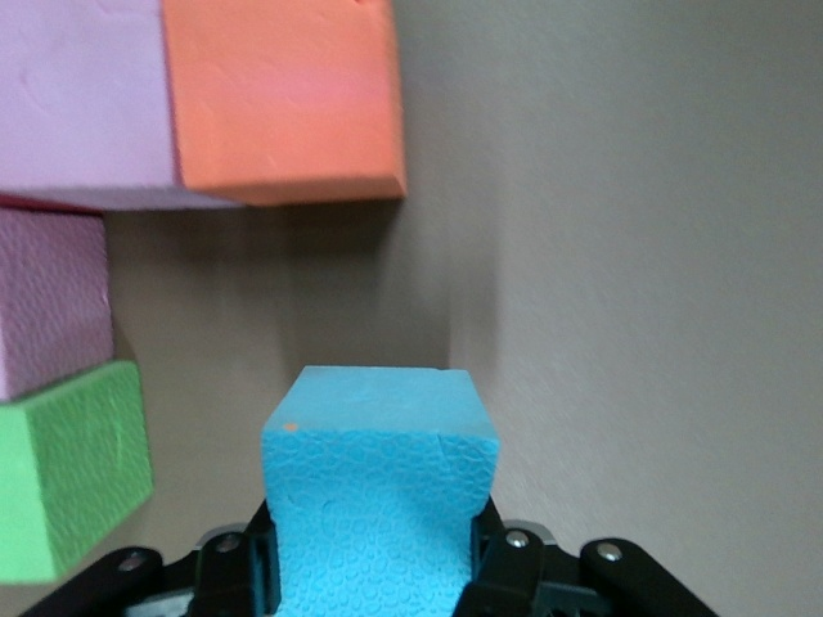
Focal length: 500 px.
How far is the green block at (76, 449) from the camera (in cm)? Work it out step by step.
Real span ≈ 6.4 cm
Edge pixels: (76, 375), (76, 564)
Span in pixels = 564 − 375 = 189 px
Depth = focal length × real span / span in pixels = 500 × 6.4 / 189 = 16.9 cm
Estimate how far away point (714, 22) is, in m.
0.187
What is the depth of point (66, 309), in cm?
18.0
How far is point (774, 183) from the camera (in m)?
0.192
